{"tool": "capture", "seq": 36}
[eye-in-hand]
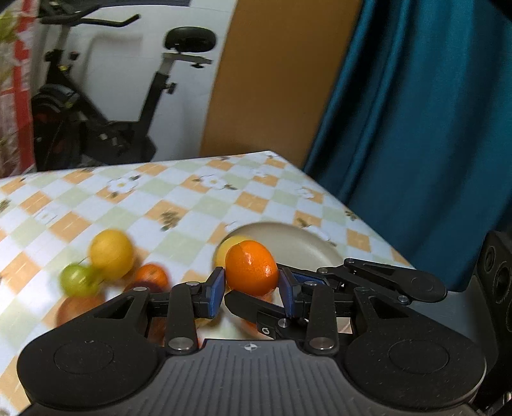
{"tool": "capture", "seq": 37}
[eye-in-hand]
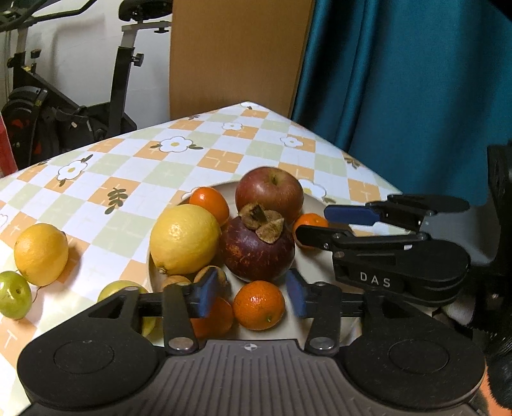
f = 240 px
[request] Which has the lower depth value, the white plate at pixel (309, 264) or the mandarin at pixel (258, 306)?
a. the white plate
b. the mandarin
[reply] b
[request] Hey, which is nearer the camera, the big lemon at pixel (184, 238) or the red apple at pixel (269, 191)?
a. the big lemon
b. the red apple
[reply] a
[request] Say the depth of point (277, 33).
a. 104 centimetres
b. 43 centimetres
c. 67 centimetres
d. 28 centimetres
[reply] b
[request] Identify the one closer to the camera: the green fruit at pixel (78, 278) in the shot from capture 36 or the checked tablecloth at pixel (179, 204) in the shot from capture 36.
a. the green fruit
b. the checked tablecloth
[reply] a
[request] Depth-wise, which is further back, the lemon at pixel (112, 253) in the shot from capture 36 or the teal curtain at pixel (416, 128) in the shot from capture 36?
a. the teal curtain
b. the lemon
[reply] a
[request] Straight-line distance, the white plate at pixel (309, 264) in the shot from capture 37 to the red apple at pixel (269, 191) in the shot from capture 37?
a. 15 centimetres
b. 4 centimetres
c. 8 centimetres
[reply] c
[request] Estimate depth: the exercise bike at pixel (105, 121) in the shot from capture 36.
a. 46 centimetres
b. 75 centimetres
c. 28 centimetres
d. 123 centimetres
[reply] b
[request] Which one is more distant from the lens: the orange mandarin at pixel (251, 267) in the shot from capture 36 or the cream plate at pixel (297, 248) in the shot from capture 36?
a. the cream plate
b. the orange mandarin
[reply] a
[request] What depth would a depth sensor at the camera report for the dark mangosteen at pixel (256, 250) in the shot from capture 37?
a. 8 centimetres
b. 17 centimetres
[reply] b
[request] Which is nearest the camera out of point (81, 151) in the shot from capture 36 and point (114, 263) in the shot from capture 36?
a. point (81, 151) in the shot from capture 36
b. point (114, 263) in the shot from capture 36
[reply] b
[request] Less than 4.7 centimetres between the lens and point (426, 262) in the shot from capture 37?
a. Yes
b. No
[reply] b
